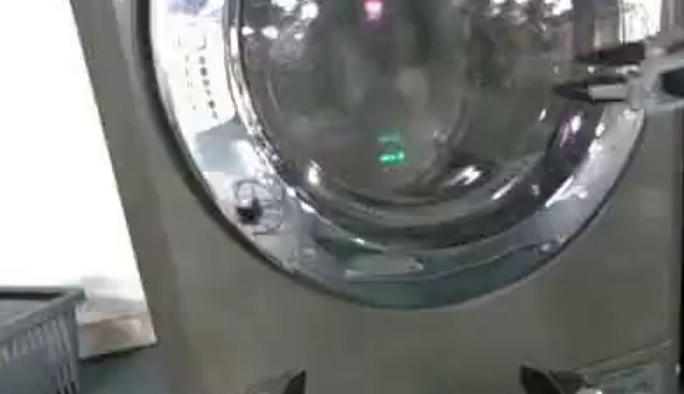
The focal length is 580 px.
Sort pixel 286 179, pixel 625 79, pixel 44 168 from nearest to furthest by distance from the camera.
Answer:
1. pixel 625 79
2. pixel 286 179
3. pixel 44 168

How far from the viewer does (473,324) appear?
0.69 meters

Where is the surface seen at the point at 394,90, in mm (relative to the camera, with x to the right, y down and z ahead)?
(60, -119, 656)

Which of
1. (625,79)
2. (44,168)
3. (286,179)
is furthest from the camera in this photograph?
(44,168)

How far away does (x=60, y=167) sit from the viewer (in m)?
1.35

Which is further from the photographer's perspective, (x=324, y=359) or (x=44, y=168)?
(x=44, y=168)

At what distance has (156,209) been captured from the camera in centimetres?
61.4

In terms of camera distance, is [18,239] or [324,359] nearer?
[324,359]

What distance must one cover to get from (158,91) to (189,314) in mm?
236

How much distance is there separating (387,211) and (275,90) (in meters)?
0.18

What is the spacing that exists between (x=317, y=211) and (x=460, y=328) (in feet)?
0.77

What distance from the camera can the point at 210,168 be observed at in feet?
1.96

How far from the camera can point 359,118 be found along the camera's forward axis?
65.1cm

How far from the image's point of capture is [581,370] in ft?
2.40

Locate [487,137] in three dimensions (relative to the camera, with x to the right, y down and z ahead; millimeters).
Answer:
(172, -70, 676)

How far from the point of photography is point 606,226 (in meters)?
0.71

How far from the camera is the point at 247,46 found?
60.0 cm

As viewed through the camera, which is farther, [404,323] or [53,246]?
[53,246]

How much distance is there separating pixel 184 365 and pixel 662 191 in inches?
24.72

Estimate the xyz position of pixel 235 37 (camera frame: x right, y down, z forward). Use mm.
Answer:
(-103, -155, 590)

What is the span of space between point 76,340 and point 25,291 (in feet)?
0.67

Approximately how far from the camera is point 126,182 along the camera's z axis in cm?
61.7
